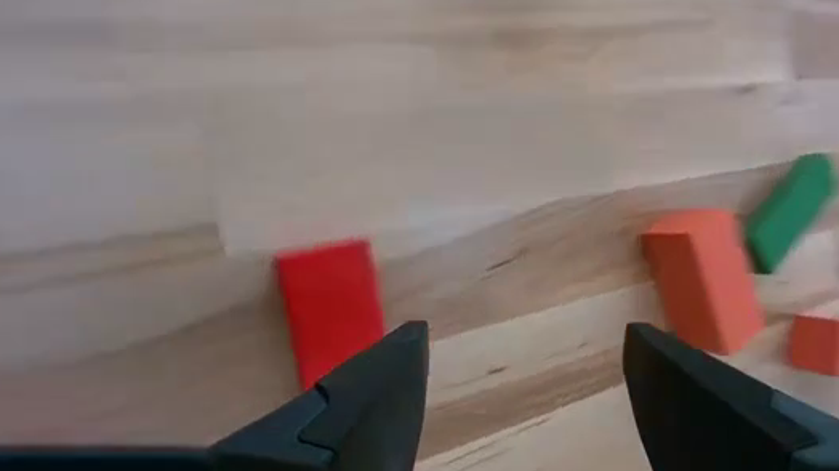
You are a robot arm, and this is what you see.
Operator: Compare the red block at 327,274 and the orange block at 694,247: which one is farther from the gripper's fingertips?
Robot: the orange block
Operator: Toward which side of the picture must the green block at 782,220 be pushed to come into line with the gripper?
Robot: left
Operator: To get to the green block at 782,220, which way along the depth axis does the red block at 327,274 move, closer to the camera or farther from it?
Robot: farther
